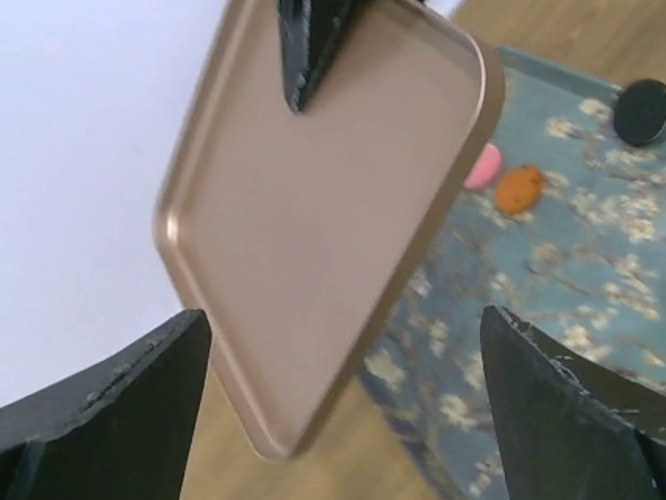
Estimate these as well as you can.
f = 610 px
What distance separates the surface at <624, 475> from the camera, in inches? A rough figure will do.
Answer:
~3 inches
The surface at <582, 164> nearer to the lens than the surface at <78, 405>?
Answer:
no
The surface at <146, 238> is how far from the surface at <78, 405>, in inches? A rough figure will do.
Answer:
~25 inches
